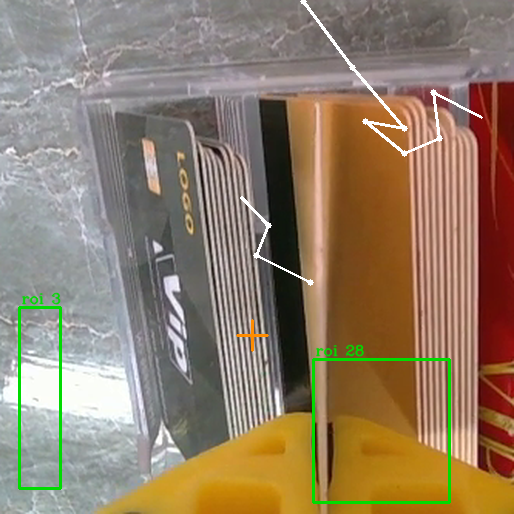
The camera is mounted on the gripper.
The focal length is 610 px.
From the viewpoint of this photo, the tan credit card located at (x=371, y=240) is 9.4 cm away.
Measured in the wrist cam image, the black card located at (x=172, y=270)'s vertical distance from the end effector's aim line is 1.1 cm up.
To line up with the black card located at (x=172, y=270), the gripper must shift left.
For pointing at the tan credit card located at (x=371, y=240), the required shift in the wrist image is up.
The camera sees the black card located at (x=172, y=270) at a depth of 12.0 cm.
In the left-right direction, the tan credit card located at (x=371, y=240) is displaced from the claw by 0.6 cm right.
